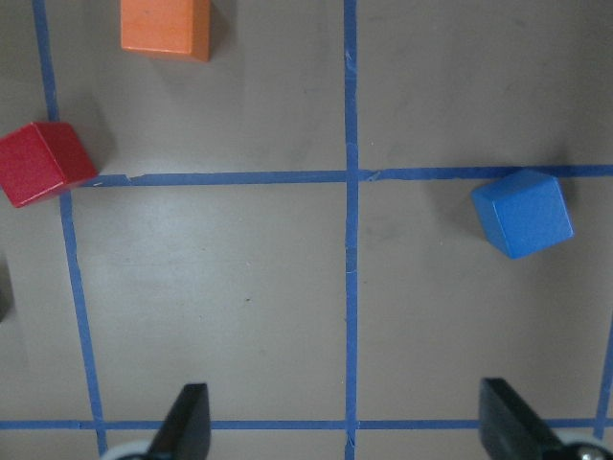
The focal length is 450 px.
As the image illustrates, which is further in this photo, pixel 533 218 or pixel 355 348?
pixel 355 348

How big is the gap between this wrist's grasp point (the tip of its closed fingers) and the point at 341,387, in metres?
0.276

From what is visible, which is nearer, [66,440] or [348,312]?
[348,312]

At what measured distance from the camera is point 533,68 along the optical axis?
0.349 meters

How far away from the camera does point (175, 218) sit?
38.5cm

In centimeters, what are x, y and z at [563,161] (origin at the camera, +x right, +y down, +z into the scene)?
(21.0, -5.6, 36.5)

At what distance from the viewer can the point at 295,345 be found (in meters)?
0.411

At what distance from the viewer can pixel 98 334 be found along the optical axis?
413 mm

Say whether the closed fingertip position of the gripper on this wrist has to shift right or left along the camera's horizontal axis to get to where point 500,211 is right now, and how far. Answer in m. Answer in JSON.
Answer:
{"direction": "right", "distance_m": 0.128}

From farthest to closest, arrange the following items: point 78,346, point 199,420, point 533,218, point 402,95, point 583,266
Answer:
point 78,346
point 583,266
point 402,95
point 533,218
point 199,420

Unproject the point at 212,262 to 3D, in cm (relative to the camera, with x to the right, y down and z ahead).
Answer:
(-8.5, 2.8, 39.3)

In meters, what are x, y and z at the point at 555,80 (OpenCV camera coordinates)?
(0.195, -0.118, 0.351)

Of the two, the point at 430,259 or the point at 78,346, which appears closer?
the point at 430,259

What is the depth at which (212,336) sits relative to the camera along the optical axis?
411mm

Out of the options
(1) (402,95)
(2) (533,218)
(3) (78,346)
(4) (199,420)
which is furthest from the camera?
(3) (78,346)

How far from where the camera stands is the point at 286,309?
402mm

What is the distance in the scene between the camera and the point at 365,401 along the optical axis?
0.423m

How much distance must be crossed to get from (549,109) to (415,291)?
0.184 m

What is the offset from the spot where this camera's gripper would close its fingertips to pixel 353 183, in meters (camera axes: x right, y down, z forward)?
(0.026, -0.097, 0.213)

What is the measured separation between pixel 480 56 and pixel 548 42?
0.173ft

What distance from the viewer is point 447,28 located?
1.127 ft

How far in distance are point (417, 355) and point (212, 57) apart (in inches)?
12.30

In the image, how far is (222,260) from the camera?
0.393 m

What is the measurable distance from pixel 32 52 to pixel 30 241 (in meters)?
0.159

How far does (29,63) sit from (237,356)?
303 mm

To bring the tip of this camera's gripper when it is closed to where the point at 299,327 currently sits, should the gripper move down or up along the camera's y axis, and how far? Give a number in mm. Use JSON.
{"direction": "down", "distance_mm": 31}

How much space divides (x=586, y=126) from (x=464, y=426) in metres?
0.291
